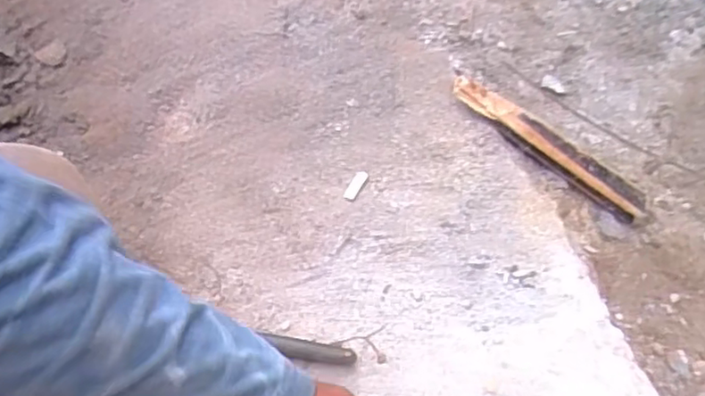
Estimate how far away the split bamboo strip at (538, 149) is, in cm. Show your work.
Endpoints: (453, 81), (647, 216)
Actual size ≈ 24.1 cm
Size in the image = √((647 - 453)² + (216 - 81)²) = 236 px
Focal length ≈ 660 px
Distance from the camera = focal length · actual size / size in the image = 660 · 24.1 / 236 = 67.4 cm
